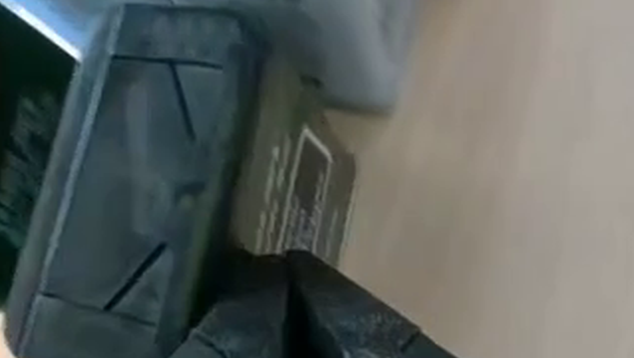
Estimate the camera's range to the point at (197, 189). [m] 0.091 meters
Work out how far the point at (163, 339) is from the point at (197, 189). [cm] 2.1 centimeters
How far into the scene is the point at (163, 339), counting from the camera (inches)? 3.4 inches
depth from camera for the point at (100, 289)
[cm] 9.0 centimeters
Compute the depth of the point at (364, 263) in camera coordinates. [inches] 6.3 inches
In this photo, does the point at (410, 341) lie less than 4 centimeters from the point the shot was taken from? no
